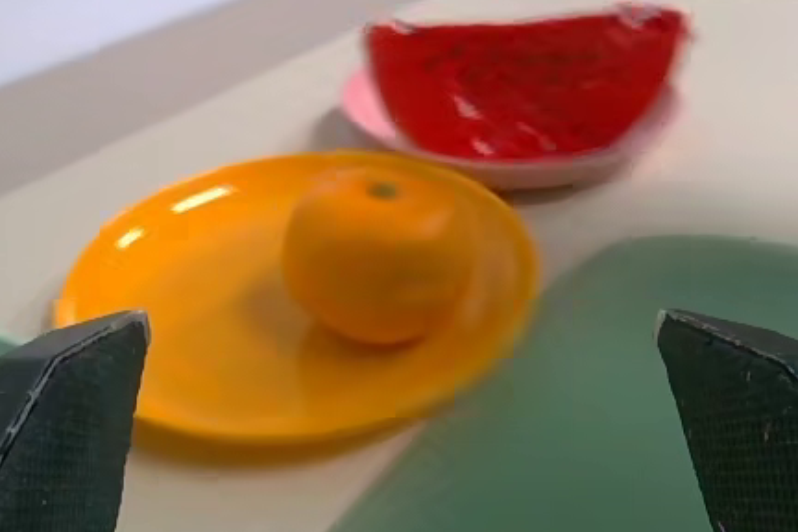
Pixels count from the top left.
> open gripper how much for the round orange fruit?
roughly 0.072 metres
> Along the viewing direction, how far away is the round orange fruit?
roughly 0.266 metres
